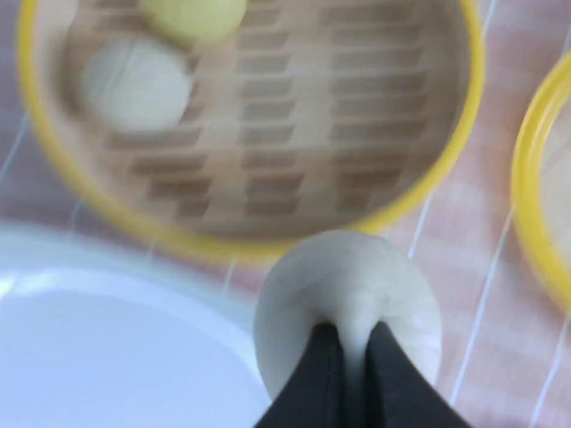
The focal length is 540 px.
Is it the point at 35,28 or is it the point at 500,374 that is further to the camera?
the point at 500,374

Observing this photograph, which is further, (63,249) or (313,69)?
(63,249)

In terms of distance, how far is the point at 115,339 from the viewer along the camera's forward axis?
315mm

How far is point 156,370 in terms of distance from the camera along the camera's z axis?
1.027 ft

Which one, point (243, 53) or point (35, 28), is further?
point (243, 53)

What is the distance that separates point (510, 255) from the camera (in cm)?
29.8

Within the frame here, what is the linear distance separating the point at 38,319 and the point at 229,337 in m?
0.110

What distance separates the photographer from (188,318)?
1.008ft

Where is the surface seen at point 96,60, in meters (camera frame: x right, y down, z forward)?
(-0.099, -0.080, 0.295)

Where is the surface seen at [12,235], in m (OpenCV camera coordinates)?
(-0.152, 0.012, 0.316)

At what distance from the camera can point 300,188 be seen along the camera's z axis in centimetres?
28.3

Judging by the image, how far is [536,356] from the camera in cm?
29.2

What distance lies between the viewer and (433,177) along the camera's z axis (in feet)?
0.852

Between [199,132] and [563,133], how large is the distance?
0.198m

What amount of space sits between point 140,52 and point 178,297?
0.135 meters

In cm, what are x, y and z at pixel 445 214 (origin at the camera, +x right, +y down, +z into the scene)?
(9.1, 0.0, 30.3)

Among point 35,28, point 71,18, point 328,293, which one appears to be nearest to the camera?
point 328,293

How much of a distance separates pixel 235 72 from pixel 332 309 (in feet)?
0.699

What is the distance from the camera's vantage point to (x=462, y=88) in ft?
0.864

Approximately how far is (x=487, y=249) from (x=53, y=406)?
0.869 feet

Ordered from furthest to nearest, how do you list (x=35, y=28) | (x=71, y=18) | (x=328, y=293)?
(x=71, y=18) > (x=35, y=28) > (x=328, y=293)

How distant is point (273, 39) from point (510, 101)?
139mm

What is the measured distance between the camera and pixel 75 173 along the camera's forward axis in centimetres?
26.6
